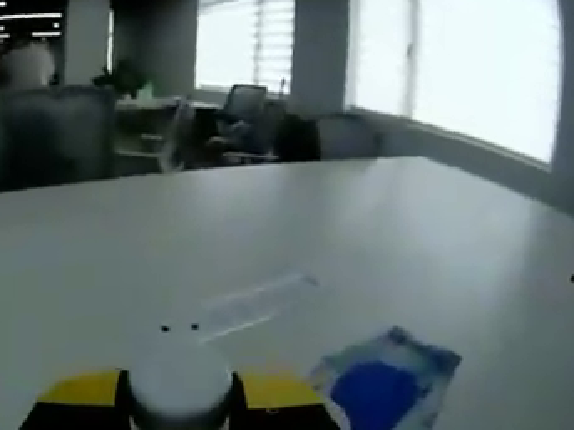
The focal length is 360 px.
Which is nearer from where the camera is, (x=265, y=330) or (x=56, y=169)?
(x=265, y=330)

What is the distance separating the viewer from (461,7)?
6.584 feet

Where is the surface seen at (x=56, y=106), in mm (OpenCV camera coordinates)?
(-610, -299, 773)

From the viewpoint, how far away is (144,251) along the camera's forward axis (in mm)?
496

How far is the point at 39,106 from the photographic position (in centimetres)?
74.8

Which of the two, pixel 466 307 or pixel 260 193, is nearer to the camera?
pixel 466 307

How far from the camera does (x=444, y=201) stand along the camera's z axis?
0.90 metres

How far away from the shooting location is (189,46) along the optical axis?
14.233 feet

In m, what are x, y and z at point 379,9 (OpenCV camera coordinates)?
(0.863, -1.650, 2.514)

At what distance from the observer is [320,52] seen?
9.779 feet

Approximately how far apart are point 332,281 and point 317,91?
2.90 meters

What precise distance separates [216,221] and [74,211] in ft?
0.91

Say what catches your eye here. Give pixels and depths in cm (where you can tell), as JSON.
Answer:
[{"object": "flat white strip", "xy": [255, 298], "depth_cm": 43.7}, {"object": "white cap", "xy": [179, 387]}, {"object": "white worktop", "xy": [62, 266], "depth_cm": 42.0}]

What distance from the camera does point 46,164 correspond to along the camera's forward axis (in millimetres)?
780

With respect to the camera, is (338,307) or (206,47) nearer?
(338,307)

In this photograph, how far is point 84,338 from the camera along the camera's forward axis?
1.024ft

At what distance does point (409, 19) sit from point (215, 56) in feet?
8.63

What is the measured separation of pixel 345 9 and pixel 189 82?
8.461ft
